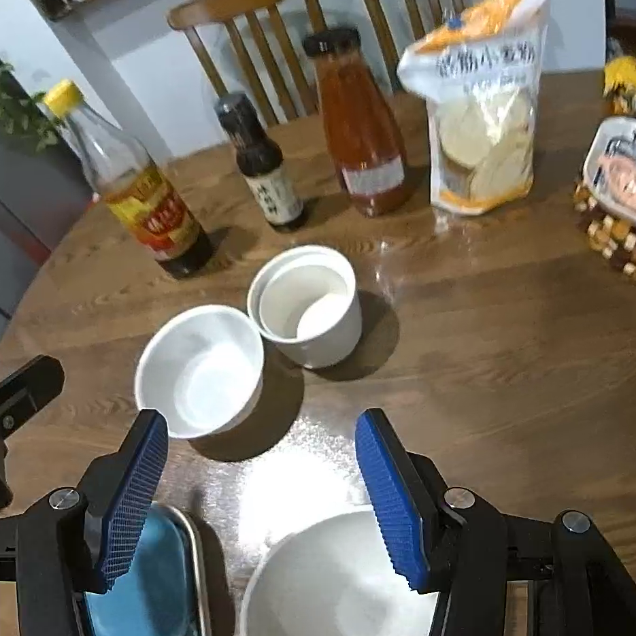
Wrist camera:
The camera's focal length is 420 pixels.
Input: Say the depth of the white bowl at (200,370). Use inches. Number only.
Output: 14.8
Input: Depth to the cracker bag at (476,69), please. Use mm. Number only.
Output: 265
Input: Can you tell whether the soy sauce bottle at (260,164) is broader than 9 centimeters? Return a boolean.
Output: False
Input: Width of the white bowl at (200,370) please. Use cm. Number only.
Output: 10.9
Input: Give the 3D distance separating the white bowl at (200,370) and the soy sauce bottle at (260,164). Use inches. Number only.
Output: 7.8
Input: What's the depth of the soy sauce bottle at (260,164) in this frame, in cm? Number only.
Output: 37.3
